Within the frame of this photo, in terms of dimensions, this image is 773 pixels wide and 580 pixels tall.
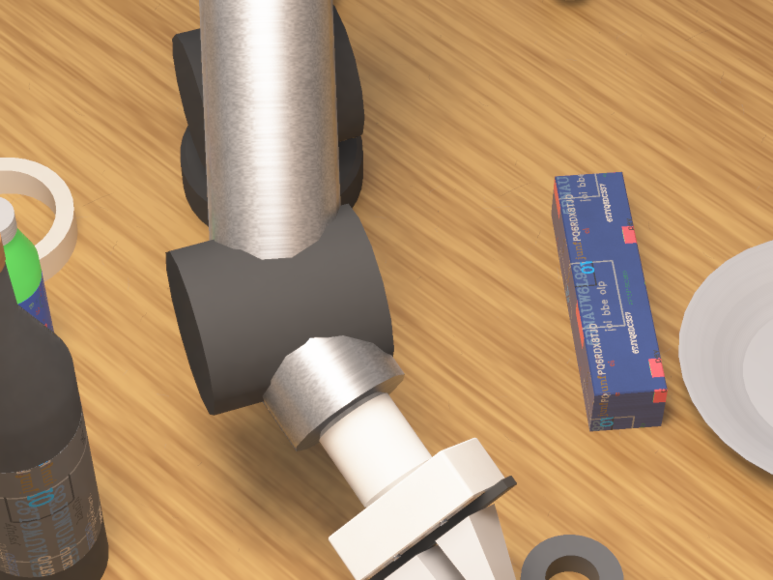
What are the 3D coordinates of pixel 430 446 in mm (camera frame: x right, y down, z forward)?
(27, 97, 1353)

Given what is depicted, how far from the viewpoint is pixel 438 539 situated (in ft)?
3.754

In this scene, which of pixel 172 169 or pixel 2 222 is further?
pixel 172 169

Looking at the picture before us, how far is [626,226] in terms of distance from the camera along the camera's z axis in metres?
1.409

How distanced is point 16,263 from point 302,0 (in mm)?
265

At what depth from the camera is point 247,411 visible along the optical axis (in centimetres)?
136.9

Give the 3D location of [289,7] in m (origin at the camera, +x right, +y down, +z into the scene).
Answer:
(-0.051, -0.150, 1.149)

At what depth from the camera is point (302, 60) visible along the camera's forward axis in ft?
3.786

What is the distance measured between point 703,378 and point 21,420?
0.452 m

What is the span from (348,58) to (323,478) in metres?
0.266

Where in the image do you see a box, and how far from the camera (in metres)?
[608,303], 1.371 metres

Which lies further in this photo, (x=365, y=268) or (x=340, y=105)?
(x=340, y=105)

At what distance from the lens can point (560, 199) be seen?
1423 millimetres

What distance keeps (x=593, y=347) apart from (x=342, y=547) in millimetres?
264

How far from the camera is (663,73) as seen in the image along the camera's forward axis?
154.8 cm

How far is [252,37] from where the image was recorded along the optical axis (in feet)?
3.763

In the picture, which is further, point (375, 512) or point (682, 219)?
point (682, 219)

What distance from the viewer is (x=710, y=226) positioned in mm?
1461
